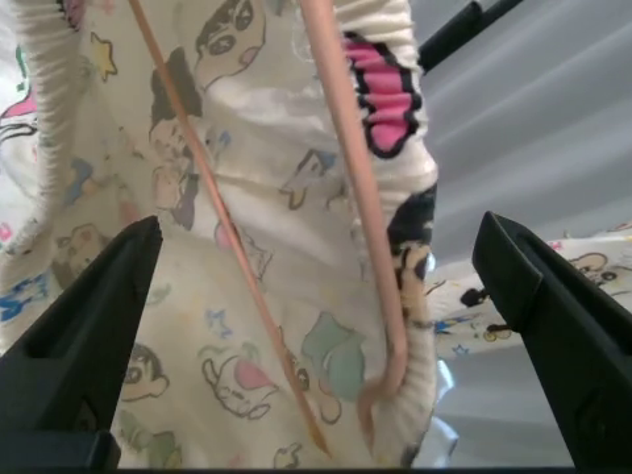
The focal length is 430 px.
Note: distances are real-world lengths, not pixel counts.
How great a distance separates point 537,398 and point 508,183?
591 mm

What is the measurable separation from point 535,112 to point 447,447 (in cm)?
104.0

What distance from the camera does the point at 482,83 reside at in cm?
136.3

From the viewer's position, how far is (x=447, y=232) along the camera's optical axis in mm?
1436

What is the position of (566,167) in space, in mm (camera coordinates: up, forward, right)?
(177, 1121, 640)

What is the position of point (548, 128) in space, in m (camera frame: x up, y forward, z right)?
(0.294, 1.180, 0.626)

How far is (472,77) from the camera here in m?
1.402

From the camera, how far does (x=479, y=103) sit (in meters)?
1.365

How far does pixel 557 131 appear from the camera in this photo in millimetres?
1157

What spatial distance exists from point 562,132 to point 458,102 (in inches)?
15.17

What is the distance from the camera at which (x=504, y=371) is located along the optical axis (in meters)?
1.245

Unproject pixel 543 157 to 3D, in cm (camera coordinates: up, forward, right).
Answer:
(21.6, 118.4, 61.3)

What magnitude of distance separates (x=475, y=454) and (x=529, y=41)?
3.987 ft

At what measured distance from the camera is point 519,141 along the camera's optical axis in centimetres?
125.0

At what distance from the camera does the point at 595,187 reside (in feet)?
3.468

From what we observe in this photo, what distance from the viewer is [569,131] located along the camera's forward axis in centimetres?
112.9
